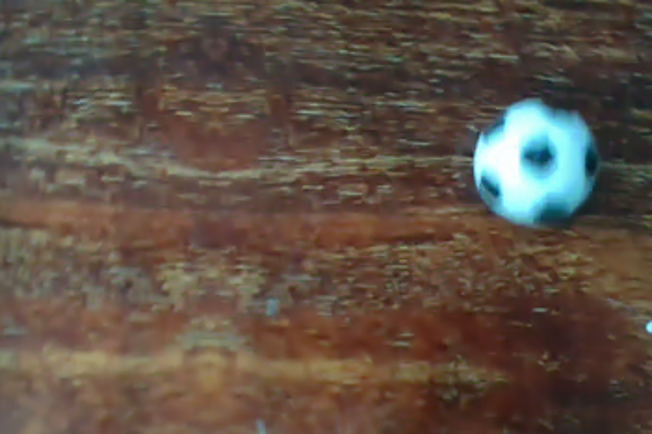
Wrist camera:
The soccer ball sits 0.24 metres from the camera.
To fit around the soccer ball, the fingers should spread 0.04 metres.
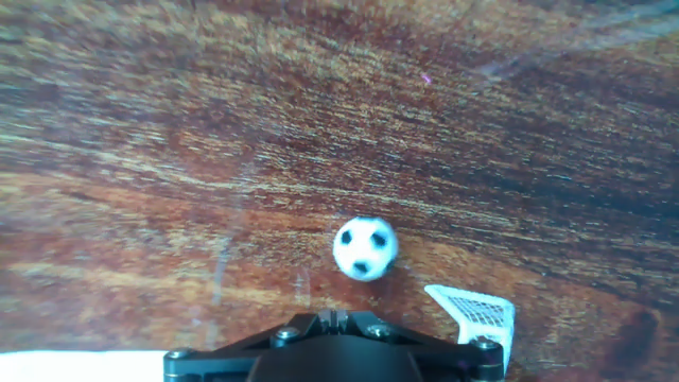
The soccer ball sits 0.27 metres from the camera.
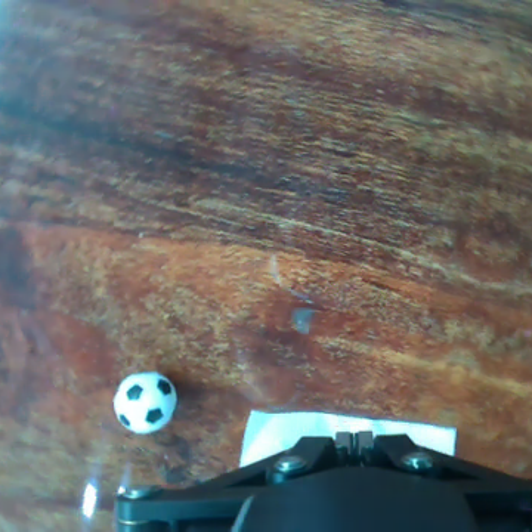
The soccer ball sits 0.40 metres from the camera.
